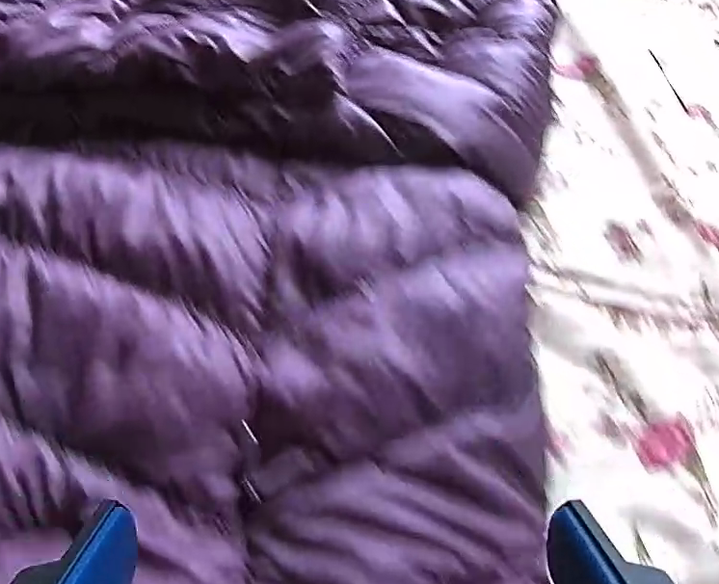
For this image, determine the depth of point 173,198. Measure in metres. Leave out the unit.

0.172

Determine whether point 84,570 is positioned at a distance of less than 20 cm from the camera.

Yes

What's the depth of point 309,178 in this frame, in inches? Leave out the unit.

7.4

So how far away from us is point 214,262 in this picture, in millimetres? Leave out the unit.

160

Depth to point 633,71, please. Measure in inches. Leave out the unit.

12.1

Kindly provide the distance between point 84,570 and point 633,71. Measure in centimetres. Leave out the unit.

35.5

